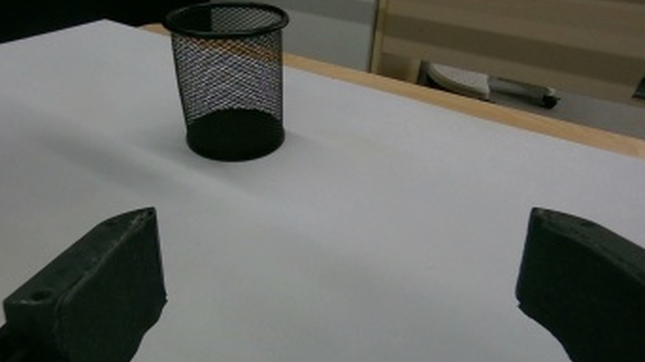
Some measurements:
1. Looking at this picture, how long is the cup (cm)? Number only.
12.6
2. Edge to edge, how wide is the cup (cm)? Number only.
7.6
3. What's the camera depth reading for the cup (cm)? Number only.
27.6
